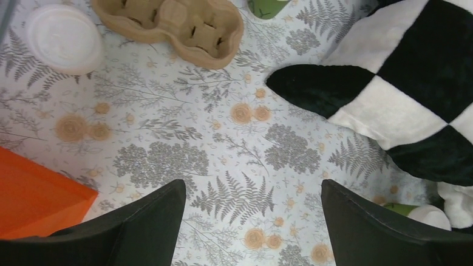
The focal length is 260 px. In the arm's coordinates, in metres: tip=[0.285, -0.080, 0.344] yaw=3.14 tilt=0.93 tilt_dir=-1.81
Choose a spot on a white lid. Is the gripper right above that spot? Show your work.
White lid: at (63, 34)
Going straight down, the gripper lands at: (201, 162)
Gap right in the image ≈ -0.200 m
Gap up in the image ≈ 0.187 m
Image right, in the arm's axes = (cos(yaw), sin(yaw)) = (cos(3.14), sin(3.14)) = (-1.000, 0.002)
Image up, in the arm's axes = (-sin(yaw), cos(yaw)) = (-0.002, -1.000)
Move = gap right × image right + gap up × image up = -0.200 × (-1.000, 0.002) + 0.187 × (-0.002, -1.000) = (0.200, -0.187) m
Goal = tip + move = (0.285, -0.080) + (0.200, -0.187) = (0.485, -0.267) m
Distance to move = √(0.200² + (-0.187)²) = 0.274 m
Lined up (within 0.02 m)? 0.274 ≥ 0.02, so no
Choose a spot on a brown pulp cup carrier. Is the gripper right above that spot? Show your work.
Brown pulp cup carrier: at (199, 24)
Going straight down, the gripper lands at: (201, 162)
Gap right in the image ≈ -0.007 m
Gap up in the image ≈ 0.231 m
Image right, in the arm's axes = (cos(yaw), sin(yaw)) = (cos(3.14), sin(3.14)) = (-1.000, 0.002)
Image up, in the arm's axes = (-sin(yaw), cos(yaw)) = (-0.002, -1.000)
Move = gap right × image right + gap up × image up = -0.007 × (-1.000, 0.002) + 0.231 × (-0.002, -1.000) = (0.007, -0.231) m
Goal = tip + move = (0.285, -0.080) + (0.007, -0.231) = (0.292, -0.311) m
Distance to move = √(0.007² + (-0.231)²) = 0.231 m
Lined up (within 0.02 m)? 0.231 ≥ 0.02, so no
